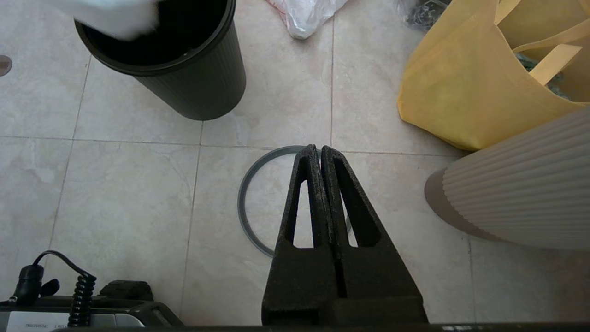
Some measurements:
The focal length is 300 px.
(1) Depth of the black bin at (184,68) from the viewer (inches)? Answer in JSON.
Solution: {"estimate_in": 18.1}
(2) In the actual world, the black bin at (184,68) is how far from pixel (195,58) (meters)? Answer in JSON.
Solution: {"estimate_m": 0.024}
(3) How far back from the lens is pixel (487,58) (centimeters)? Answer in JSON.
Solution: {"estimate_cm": 43.5}
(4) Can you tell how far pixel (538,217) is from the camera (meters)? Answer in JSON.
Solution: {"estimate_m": 0.388}
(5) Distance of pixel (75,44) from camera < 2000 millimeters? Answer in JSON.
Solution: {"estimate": true}
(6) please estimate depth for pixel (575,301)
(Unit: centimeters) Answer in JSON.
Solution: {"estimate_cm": 61.1}
